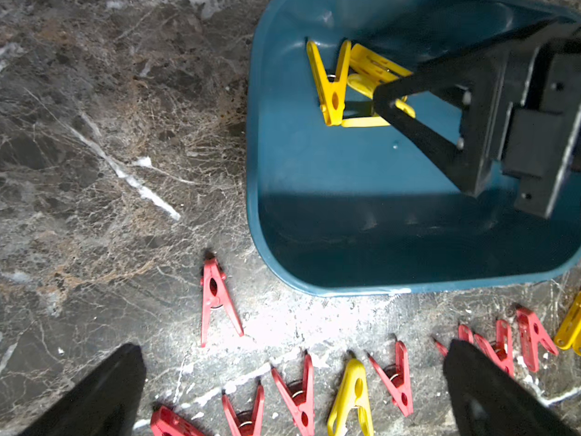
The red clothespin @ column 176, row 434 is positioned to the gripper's left.
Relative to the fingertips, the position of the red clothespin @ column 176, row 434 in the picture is lower.
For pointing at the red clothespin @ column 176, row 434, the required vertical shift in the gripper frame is down.
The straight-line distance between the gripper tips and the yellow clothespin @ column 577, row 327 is 34.6 centimetres.
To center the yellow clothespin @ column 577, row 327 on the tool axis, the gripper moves 27.2 centimetres right and 16.2 centimetres down.
